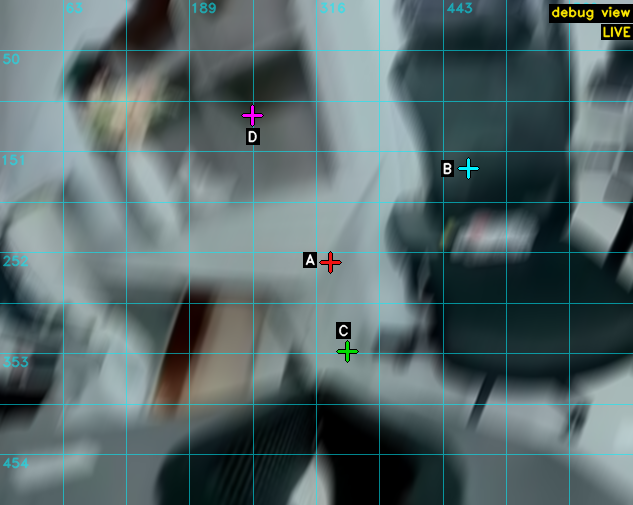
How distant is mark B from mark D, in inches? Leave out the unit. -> 23.7
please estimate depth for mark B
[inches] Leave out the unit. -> 24.9
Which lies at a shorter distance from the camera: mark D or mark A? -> mark A
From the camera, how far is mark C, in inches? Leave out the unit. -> 22.5
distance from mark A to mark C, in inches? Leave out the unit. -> 15.7
